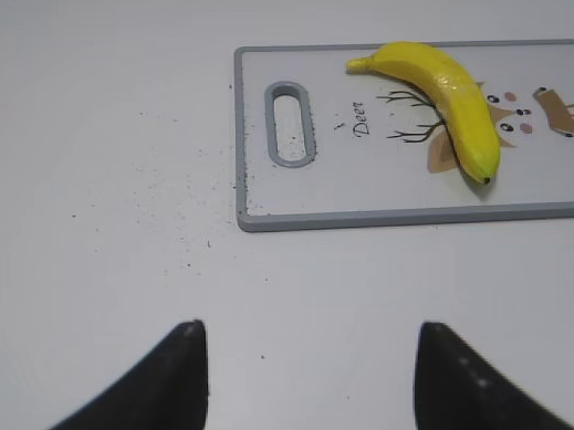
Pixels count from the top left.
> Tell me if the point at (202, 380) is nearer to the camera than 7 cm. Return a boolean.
False
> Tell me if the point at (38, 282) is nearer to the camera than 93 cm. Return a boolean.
True
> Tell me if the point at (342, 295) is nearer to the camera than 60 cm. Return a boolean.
True
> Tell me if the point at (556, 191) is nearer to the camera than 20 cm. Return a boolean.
False
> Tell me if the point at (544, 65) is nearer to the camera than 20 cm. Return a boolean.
False
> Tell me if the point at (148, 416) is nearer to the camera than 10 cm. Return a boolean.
True
